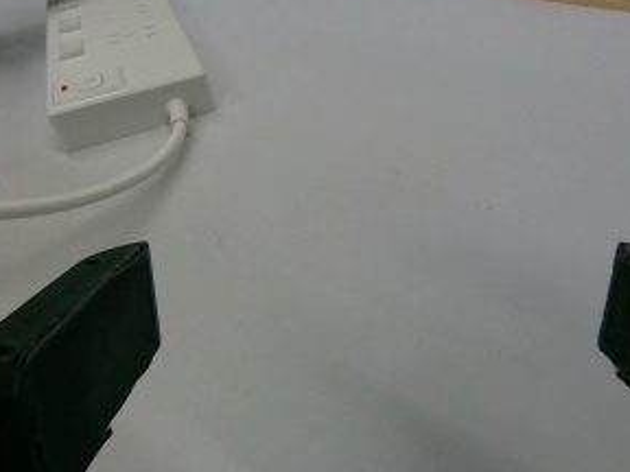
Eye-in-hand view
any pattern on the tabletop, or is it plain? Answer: Mostly plain, a few faint specks
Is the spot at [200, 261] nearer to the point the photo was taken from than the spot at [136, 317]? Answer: Nope
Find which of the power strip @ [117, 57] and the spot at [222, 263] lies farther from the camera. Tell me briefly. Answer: The power strip @ [117, 57], by depth.
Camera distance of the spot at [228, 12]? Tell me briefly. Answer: 38.3 cm from the camera.
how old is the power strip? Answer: Can't tell from the photo
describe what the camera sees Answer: A white power strip with a white cable sits at the upper left of a mostly bare pale surface, with dark gripper fingers at the left and right edges.
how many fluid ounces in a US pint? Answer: A US pint is 16 US fluid ounces.
